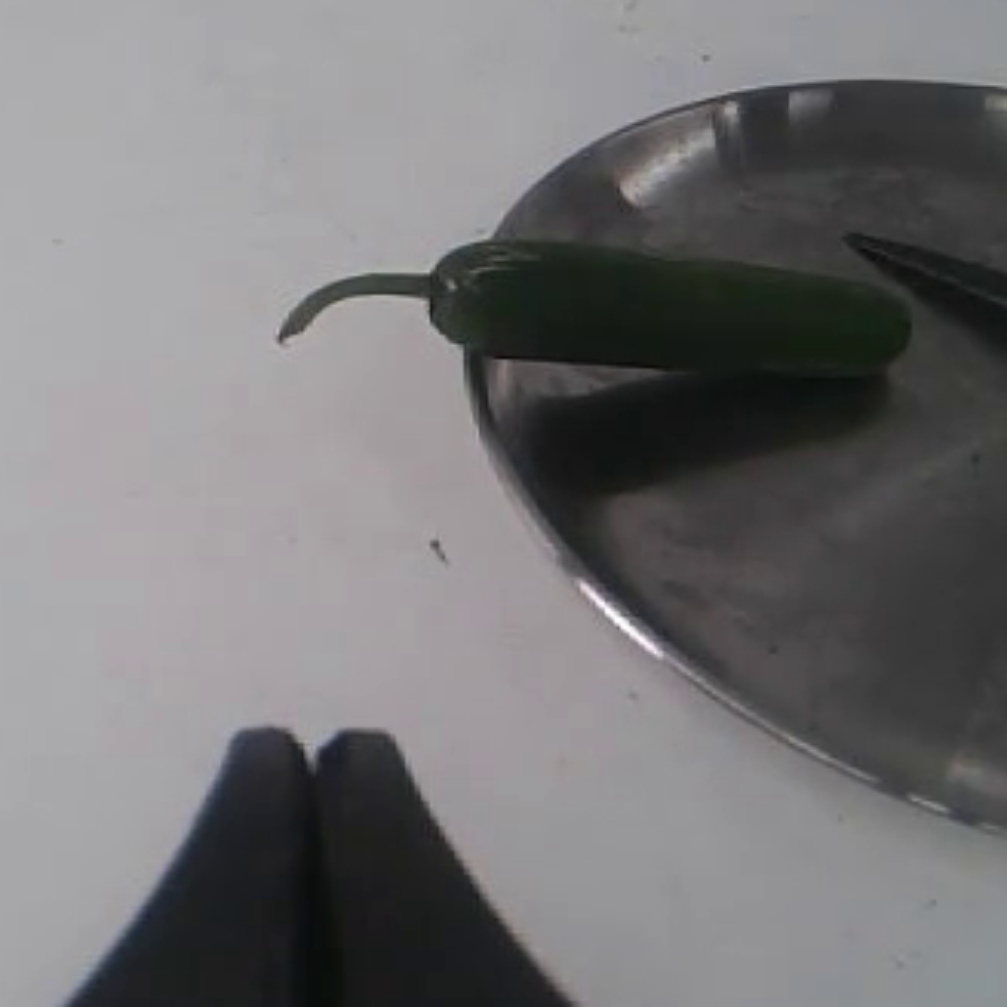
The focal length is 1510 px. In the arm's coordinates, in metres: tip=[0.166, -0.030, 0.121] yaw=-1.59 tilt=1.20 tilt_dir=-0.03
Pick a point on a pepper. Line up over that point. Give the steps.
Pepper: pixel (667, 311)
Spot straight below the gripper: below the picture
Gap right in the picture ≈ 0.082 m
Gap up in the picture ≈ 0.191 m
Picture right, in the arm's axes = (cos(yaw), sin(yaw)) = (cos(-1.59), sin(-1.59)) = (-0.019, -1.000)
Picture up, in the arm's axes = (-sin(yaw), cos(yaw)) = (1.000, -0.019)
Move = gap right · picture right + gap up · picture up = 0.082 · (-0.019, -1.000) + 0.191 · (1.000, -0.019) = (0.189, -0.086) m
Target = tip + move = (0.166, -0.030) + (0.189, -0.086) = (0.355, -0.116) m
Distance to move = √(0.189² + (-0.086)²) = 0.208 m
Lined up before moving (within 0.02 m)? 0.208 ≥ 0.02, so no
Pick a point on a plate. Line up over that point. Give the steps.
Plate: pixel (848, 597)
Spot straight below the gripper: below the picture
Gap right in the picture ≈ 0.111 m
Gap up in the picture ≈ 0.130 m
Picture right, in the arm's axes = (cos(yaw), sin(yaw)) = (cos(-1.59), sin(-1.59)) = (-0.019, -1.000)
Picture up, in the arm's axes = (-sin(yaw), cos(yaw)) = (1.000, -0.019)
Move = gap right · picture right + gap up · picture up = 0.111 · (-0.019, -1.000) + 0.130 · (1.000, -0.019) = (0.128, -0.113) m
Target = tip + move = (0.166, -0.030) + (0.128, -0.113) = (0.294, -0.143) m
Distance to move = √(0.128² + (-0.113)²) = 0.171 m
Lined up before moving (within 0.02 m)? 0.171 ≥ 0.02, so no
